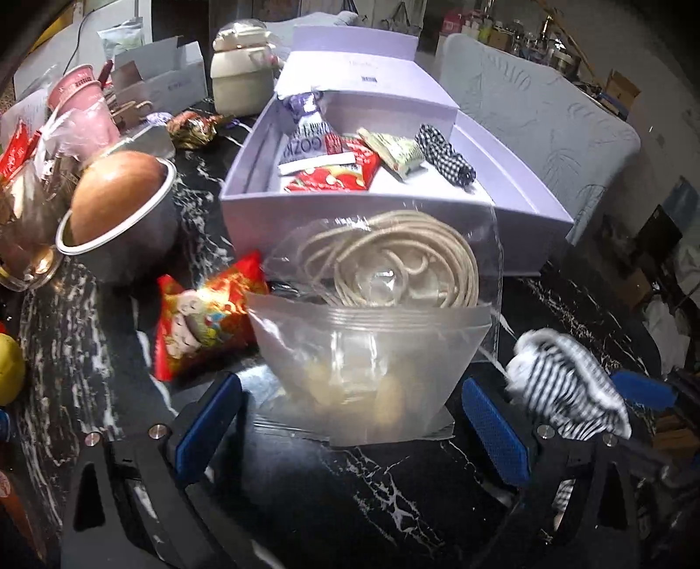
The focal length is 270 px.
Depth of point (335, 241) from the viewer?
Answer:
11.7 cm.
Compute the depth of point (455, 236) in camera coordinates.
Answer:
11.6 cm.
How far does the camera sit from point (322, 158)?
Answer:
21.1 cm.
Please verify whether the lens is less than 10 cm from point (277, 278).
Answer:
No.
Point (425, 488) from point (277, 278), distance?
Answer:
13.1 cm.
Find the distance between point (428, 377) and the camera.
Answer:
8.6 cm.
